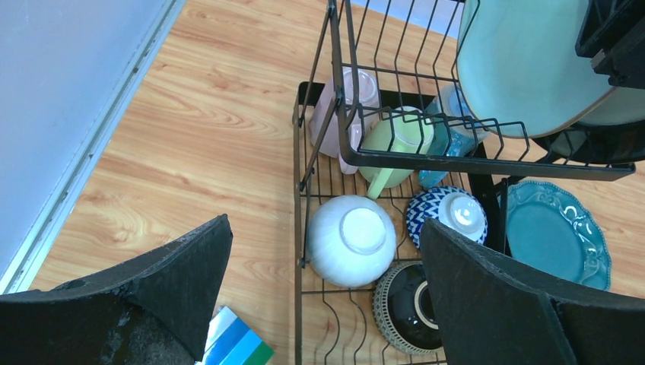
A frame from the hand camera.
Input: If the camera pans right, does the blue patterned bowl at pixel 444,203 leave the frame later or earlier than whatever is at the centre right now?
[1] earlier
[2] later
Output: [2]
Input: Someone sharing the camera's viewpoint is told to glance toward the teal plate at pixel 554,233. With 12 o'clock straight ahead, should they glance nearer 3 o'clock or 9 o'clock?
[1] 3 o'clock
[2] 9 o'clock
Output: [1]
